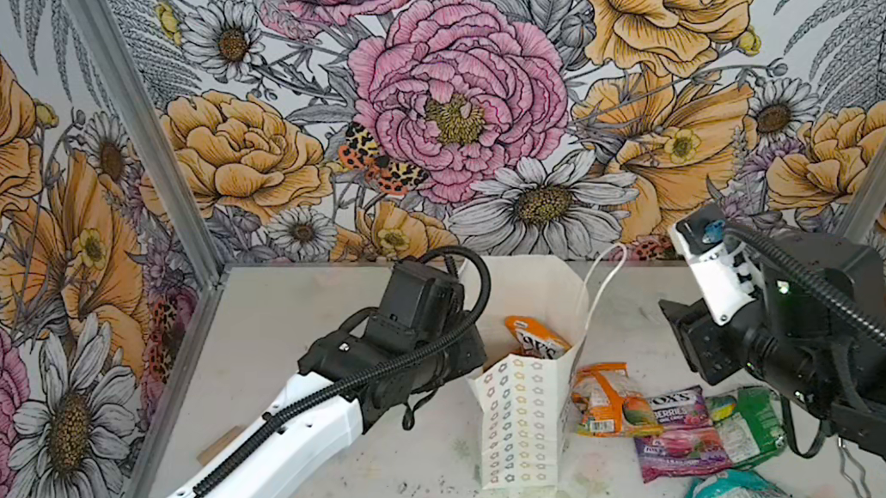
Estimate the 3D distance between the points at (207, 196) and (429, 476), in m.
0.641
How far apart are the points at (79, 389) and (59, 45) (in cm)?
45.3
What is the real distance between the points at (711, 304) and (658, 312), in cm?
65.8
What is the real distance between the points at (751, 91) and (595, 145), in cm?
24.8
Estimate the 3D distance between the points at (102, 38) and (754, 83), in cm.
94.5
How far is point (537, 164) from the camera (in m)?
1.107
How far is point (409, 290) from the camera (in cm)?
59.6
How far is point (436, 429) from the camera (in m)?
1.027
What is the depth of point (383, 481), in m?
0.954
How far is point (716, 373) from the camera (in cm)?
55.8
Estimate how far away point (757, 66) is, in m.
0.980
